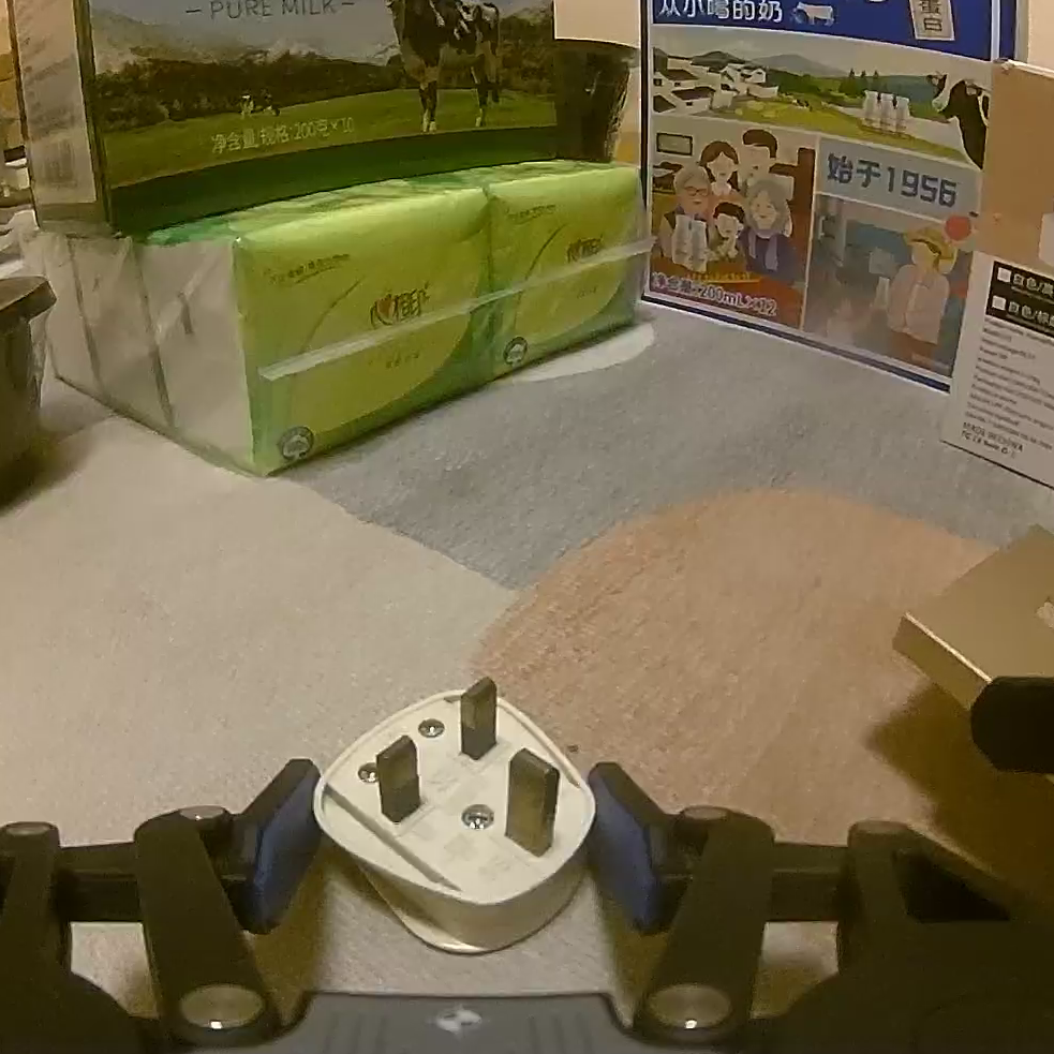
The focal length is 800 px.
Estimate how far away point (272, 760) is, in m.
0.182
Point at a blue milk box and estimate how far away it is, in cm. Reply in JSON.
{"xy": [820, 128], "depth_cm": 34.5}
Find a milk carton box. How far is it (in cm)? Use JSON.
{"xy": [307, 42], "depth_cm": 28.3}
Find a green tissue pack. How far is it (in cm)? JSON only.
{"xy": [370, 310], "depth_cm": 29.0}
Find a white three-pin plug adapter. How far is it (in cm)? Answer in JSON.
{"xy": [456, 827], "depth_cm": 13.5}
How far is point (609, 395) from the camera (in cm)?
34.8
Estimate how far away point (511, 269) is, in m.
0.341
